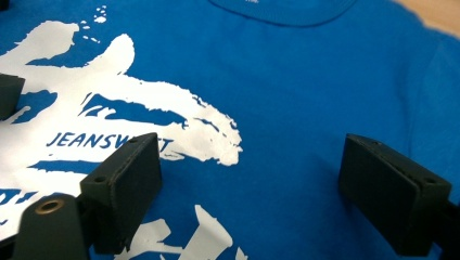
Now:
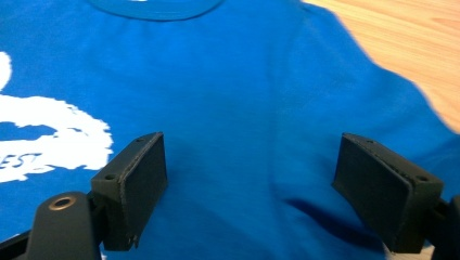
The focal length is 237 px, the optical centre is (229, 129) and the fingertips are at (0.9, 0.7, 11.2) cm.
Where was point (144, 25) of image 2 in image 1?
[263, 27]
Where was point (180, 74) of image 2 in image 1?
[302, 80]
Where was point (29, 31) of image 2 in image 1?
[150, 18]
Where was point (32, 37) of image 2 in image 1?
[152, 23]
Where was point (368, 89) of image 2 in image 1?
out of view
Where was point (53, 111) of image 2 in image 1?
[178, 99]
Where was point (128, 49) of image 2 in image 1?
[248, 48]
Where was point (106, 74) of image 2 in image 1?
[228, 69]
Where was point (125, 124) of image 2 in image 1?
[251, 122]
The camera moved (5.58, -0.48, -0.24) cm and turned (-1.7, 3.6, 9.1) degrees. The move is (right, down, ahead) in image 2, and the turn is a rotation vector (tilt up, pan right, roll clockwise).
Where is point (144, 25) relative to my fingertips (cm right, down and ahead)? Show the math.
In image 1: (263, 27)
Lens distortion: small
Without the rotation = (263, 27) rotated by (1.7, -3.6, -9.1) degrees = (231, 16)
Disparity in x = 231 - 144 = 87 px
Pixels from centre = 231 - 229 = 2 px
Depth = (focal length * move right - pixels from centre * move ahead) / disparity = (237 * 5.58 - 2 * (-0.24)) / 87 = (1322.46 - (-0.48)) / 87 = 1322.94 / 87 = 15.2 cm
Right of the camera = (x - centre x) * depth / focal length = (144 - 229) * 15.2 / 237 = -5.5 cm
Down from the camera = (y - centre y) * depth / focal length = (25 - 129) * 15.2 / 237 = -6.7 cm
From the fingertips = (right, down, depth) - fingertips = (-5.5, -6.7, 15.2) - (0.9, 0.7, 11.2) = (-6.4, -7.4, 4.0) cm
Between the fingers? no
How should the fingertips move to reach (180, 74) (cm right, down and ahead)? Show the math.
In image 1: (302, 80)
Lens distortion: small
Without the rotation = (302, 80) rotated by (1.7, -3.6, -9.1) degrees = (277, 64)
Disparity in x = 277 - 180 = 97 px
Pixels from centre = 277 - 229 = 48 px
Depth = (focal length * move right - pixels from centre * move ahead) / disparity = (237 * 5.58 - 48 * (-0.24)) / 97 = (1322.46 - (-11.52)) / 97 = 1333.98 / 97 = 13.8 cm
Right of the camera = (x - centre x) * depth / focal length = (180 - 229) * 13.8 / 237 = -2.9 cm
Down from the camera = (y - centre y) * depth / focal length = (74 - 129) * 13.8 / 237 = -3.2 cm
From the fingertips = (right, down, depth) - fingertips = (-2.9, -3.2, 13.8) - (0.9, 0.7, 11.2) = (-3.8, -3.9, 2.6) cm
Between the fingers? no
